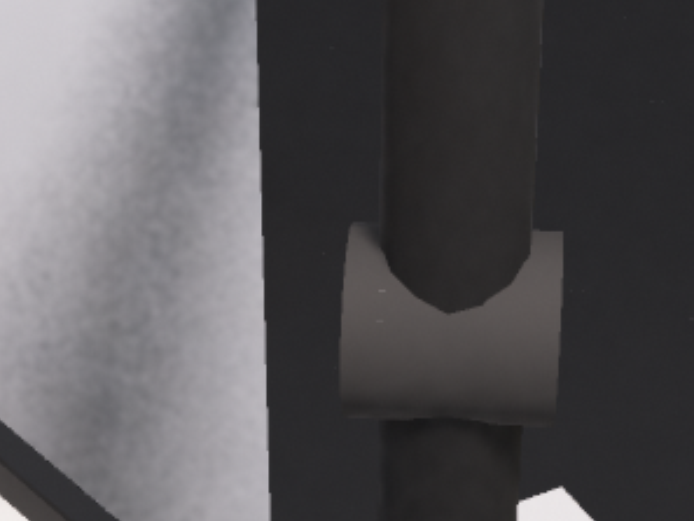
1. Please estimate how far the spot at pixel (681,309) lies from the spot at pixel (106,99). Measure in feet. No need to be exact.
4
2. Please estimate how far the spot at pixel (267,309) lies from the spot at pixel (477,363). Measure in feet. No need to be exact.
6
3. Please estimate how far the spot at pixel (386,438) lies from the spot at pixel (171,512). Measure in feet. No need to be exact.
2
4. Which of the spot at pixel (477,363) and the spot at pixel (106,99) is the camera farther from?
spot at pixel (106,99)
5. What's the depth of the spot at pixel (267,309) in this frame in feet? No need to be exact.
8
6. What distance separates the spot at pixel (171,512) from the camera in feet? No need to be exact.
5
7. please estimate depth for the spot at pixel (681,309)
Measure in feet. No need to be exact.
8
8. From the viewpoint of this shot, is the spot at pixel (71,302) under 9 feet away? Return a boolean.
True
